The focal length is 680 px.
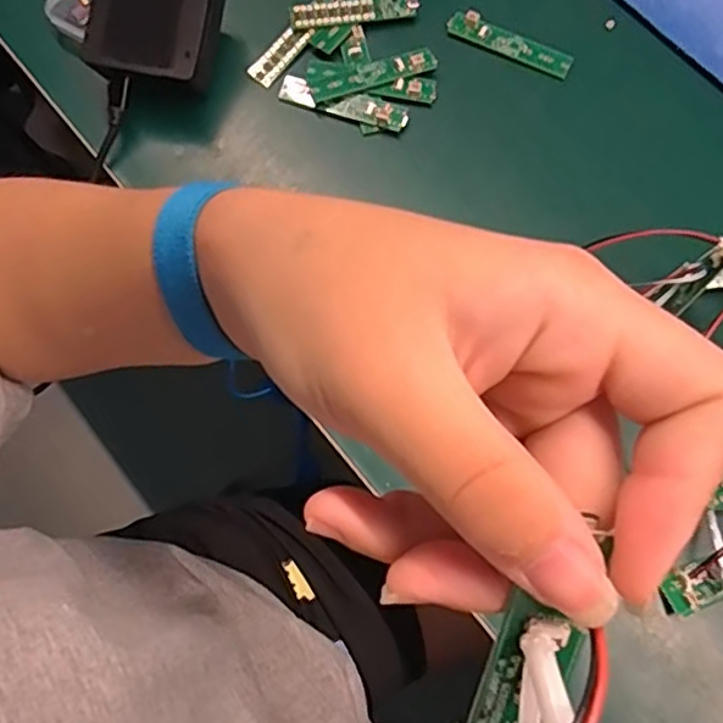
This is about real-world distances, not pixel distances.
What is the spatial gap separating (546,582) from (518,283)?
53mm

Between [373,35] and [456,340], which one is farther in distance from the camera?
[373,35]

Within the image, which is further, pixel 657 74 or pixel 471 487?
pixel 657 74

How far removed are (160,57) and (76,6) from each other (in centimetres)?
10.2

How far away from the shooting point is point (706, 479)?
12.1 cm

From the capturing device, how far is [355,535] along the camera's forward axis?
147mm

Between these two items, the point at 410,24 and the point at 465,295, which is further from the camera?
the point at 410,24

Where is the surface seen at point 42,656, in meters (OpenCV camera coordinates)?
(-0.108, 0.100, 0.232)

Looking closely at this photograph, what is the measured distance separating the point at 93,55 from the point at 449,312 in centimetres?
38.0

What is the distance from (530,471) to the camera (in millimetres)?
118

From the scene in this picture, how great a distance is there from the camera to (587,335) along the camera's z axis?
0.124 m

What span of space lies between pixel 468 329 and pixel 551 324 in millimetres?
15

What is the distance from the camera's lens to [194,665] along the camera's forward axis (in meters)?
0.297

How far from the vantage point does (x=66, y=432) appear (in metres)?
1.086

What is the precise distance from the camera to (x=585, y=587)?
118 mm

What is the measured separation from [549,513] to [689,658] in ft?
0.983

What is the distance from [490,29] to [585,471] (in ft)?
1.315

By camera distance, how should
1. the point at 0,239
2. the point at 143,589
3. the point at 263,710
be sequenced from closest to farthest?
the point at 0,239 < the point at 263,710 < the point at 143,589

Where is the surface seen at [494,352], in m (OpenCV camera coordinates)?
(0.025, -0.002, 0.130)

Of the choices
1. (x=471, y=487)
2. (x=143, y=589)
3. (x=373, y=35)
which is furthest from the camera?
(x=373, y=35)

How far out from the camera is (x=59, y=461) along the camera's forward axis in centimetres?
109.0

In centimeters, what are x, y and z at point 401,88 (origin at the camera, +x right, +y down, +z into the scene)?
(2.6, -17.7, 44.0)

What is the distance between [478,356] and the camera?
131 millimetres
